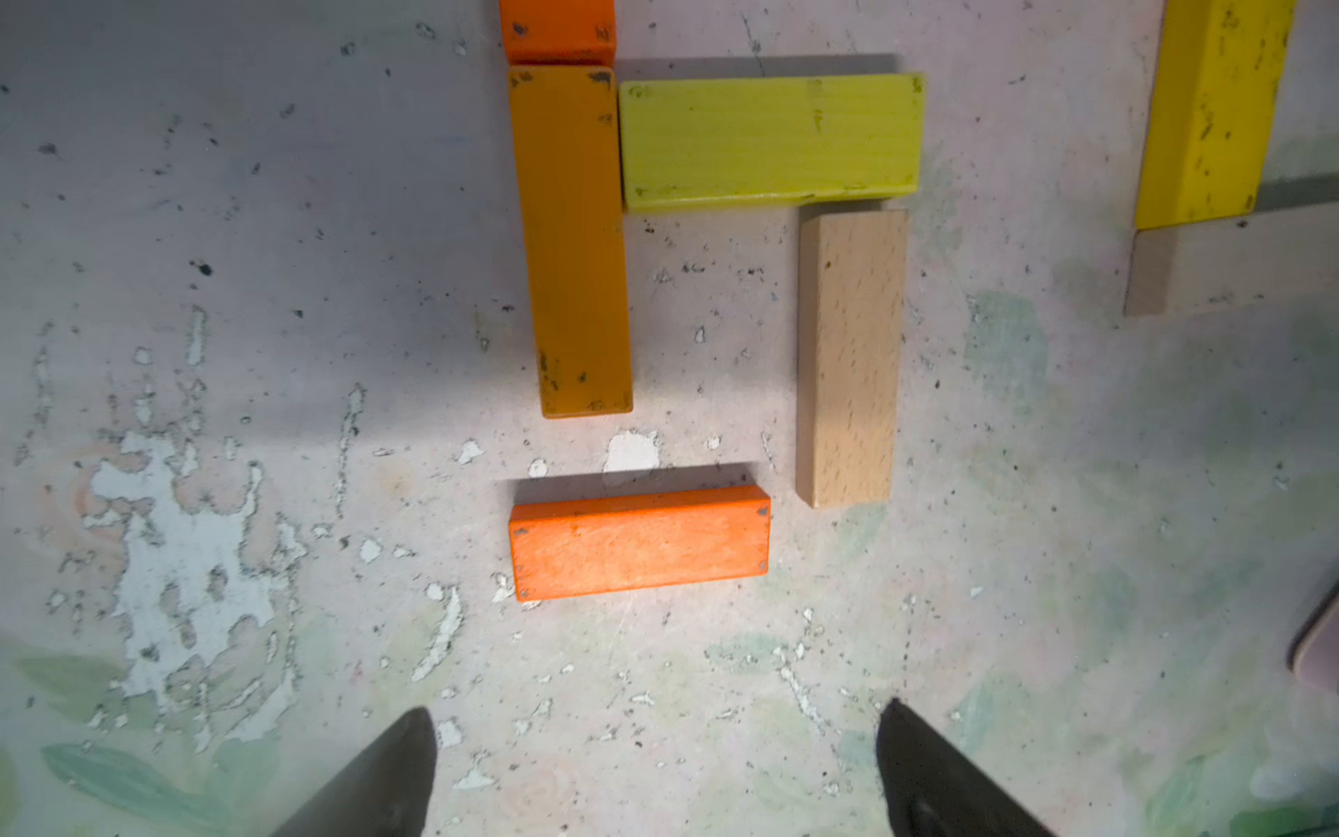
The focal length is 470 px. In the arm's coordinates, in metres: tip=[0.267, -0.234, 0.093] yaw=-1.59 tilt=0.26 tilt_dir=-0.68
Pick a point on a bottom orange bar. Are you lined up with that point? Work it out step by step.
Bottom orange bar: at (639, 542)
Spot straight below the gripper: (622, 553)
Offset right in the image ≈ 0.005 m
Offset up in the image ≈ 0.003 m
Image right, in the arm's axes = (cos(yaw), sin(yaw)) = (cos(-1.59), sin(-1.59)) = (-0.019, -1.000)
Image up, in the arm's axes = (-sin(yaw), cos(yaw)) = (1.000, -0.019)
Move = offset right × image right + offset up × image up = 0.005 × (-0.019, -1.000) + 0.003 × (1.000, -0.019) = (0.003, -0.005) m
Goal = tip + move = (0.267, -0.234) + (0.003, -0.005) = (0.270, -0.239) m
Distance to move = √(0.003² + (-0.005)²) = 0.006 m
Lined up (within 0.02 m)? 0.006 < 0.02, so yes
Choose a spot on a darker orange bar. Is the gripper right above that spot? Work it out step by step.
Darker orange bar: at (577, 238)
Spot straight below the gripper: (622, 553)
Offset right in the image ≈ -0.012 m
Offset up in the image ≈ 0.093 m
Image right, in the arm's axes = (cos(yaw), sin(yaw)) = (cos(-1.59), sin(-1.59)) = (-0.019, -1.000)
Image up, in the arm's axes = (-sin(yaw), cos(yaw)) = (1.000, -0.019)
Move = offset right × image right + offset up × image up = -0.012 × (-0.019, -1.000) + 0.093 × (1.000, -0.019) = (0.093, 0.010) m
Goal = tip + move = (0.267, -0.234) + (0.093, 0.010) = (0.360, -0.224) m
Distance to move = √(0.093² + 0.010²) = 0.094 m
Lined up (within 0.02 m)? 0.094 ≥ 0.02, so no
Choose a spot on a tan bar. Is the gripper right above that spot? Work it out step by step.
Tan bar: at (849, 353)
Spot straight below the gripper: (622, 553)
Offset right in the image ≈ 0.074 m
Offset up in the image ≈ 0.061 m
Image right, in the arm's axes = (cos(yaw), sin(yaw)) = (cos(-1.59), sin(-1.59)) = (-0.019, -1.000)
Image up, in the arm's axes = (-sin(yaw), cos(yaw)) = (1.000, -0.019)
Move = offset right × image right + offset up × image up = 0.074 × (-0.019, -1.000) + 0.061 × (1.000, -0.019) = (0.060, -0.075) m
Goal = tip + move = (0.267, -0.234) + (0.060, -0.075) = (0.327, -0.309) m
Distance to move = √(0.060² + (-0.075)²) = 0.096 m
Lined up (within 0.02 m)? 0.096 ≥ 0.02, so no
